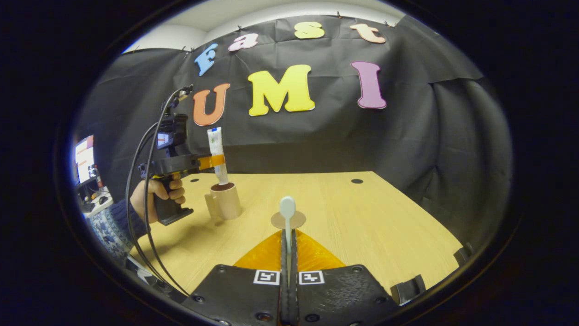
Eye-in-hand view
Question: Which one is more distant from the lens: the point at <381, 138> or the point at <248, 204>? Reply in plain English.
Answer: The farther one is the point at <381, 138>.

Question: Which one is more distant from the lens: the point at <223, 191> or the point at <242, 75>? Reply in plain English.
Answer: The farther one is the point at <242, 75>.

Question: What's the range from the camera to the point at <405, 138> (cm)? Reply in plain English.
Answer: Maybe 57.5 cm.

